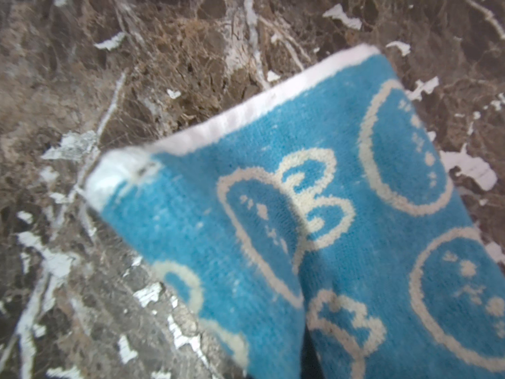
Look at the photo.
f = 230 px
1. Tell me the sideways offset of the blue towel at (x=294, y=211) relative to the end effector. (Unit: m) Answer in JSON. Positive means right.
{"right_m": 0.006}
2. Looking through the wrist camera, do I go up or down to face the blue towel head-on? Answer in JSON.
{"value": "up"}
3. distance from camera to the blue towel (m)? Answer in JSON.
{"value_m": 0.094}
